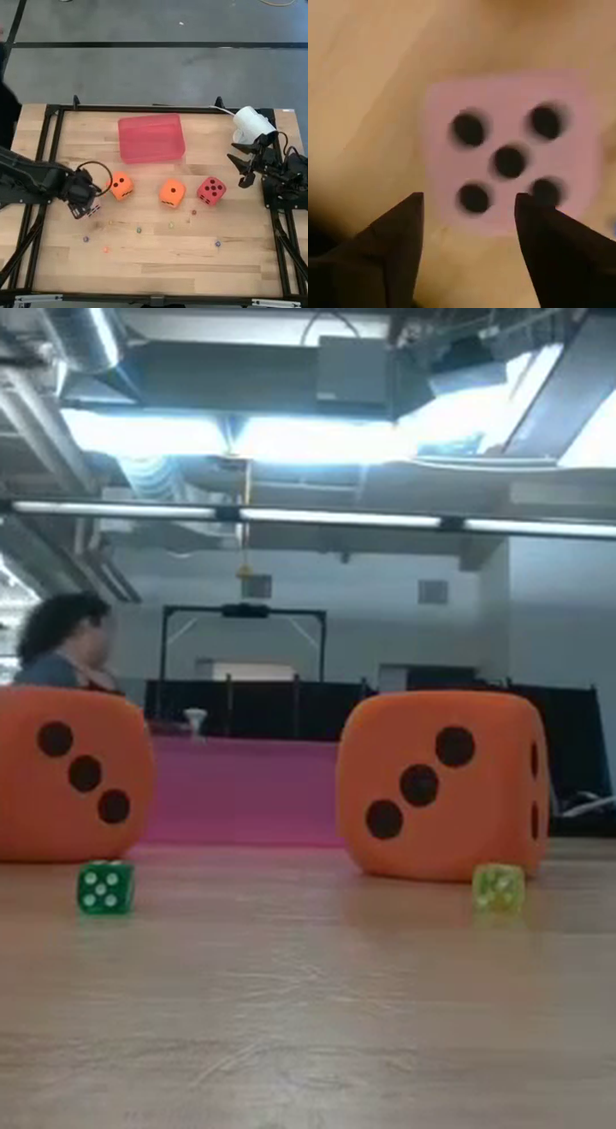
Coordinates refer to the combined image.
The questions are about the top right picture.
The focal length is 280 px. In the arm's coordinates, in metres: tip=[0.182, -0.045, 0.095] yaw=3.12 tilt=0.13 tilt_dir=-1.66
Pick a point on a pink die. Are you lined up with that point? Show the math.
Pink die: at (509, 149)
Spot straight below the gripper: (454, 154)
Error right in the image ≈ 0.040 m
Error up in the image ≈ 0.004 m
Image right, in the arm's axes = (cos(yaw), sin(yaw)) = (cos(3.12), sin(3.12)) = (-1.000, 0.022)
Image up, in the arm's axes = (-sin(yaw), cos(yaw)) = (-0.022, -1.000)
Move = error right * image right + error up * image up = 0.040 * (-1.000, 0.022) + 0.004 * (-0.022, -1.000) = (-0.040, -0.003) m
Target = tip + move = (0.182, -0.045) + (-0.040, -0.003) = (0.142, -0.048) m
Length of the move = sqrt((-0.040)^2 + (-0.003)^2) = 0.040 m
Lined up (within 0.02 m)? 0.040 >= 0.02, so no
